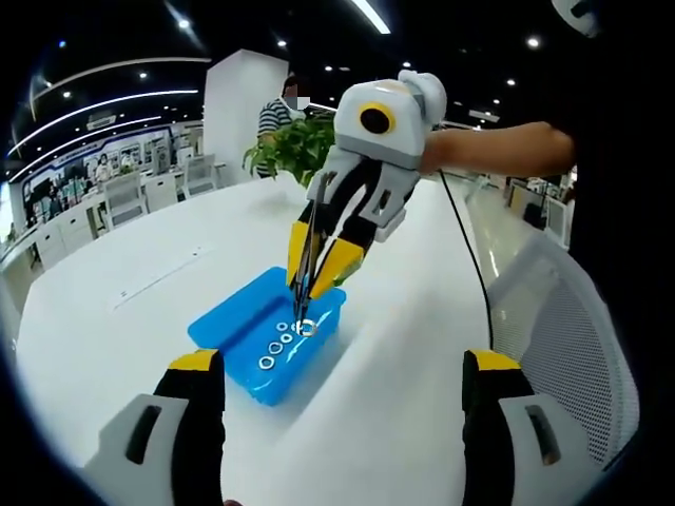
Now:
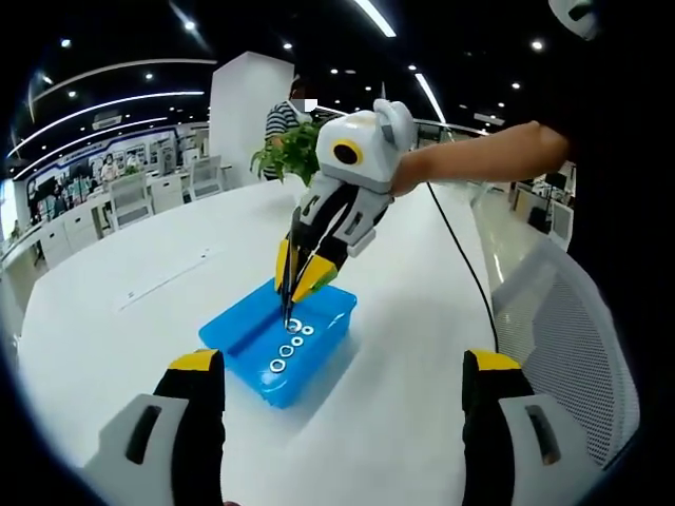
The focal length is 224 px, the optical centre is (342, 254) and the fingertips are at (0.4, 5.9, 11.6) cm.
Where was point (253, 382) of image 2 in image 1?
[242, 379]
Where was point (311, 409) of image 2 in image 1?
[300, 406]
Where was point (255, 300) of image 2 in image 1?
[245, 297]
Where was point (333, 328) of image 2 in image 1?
[322, 325]
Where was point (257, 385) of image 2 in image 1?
[246, 382]
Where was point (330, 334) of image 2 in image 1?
[320, 331]
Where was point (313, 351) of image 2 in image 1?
[302, 348]
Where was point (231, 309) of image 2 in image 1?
[220, 306]
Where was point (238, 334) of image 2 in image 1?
[228, 332]
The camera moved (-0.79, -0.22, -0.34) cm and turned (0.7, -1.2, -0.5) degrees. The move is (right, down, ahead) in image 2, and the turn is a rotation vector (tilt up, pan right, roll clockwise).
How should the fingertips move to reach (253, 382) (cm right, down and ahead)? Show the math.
Match in image 1: (242, 379)
Lens distortion: too large to triangulate
Depth ≈ 16.1 cm
Right of the camera ≈ -7.8 cm
Down from the camera ≈ 11.2 cm
Offset = (right, down, depth) - fingertips = (-7.8, 11.2, 16.1) - (0.4, 5.9, 11.6) = (-8.2, 5.3, 4.5) cm
If I closed now, would that point be between the fingertips? no
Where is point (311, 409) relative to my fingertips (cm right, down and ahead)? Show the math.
Match in image 1: (300, 406)
Lens distortion: too large to triangulate
Depth ≈ 18.9 cm
Right of the camera ≈ -3.2 cm
Down from the camera ≈ 16.1 cm
Offset = (right, down, depth) - fingertips = (-3.2, 16.1, 18.9) - (0.4, 5.9, 11.6) = (-3.6, 10.2, 7.3) cm
If I closed now, would that point be between the fingertips? no
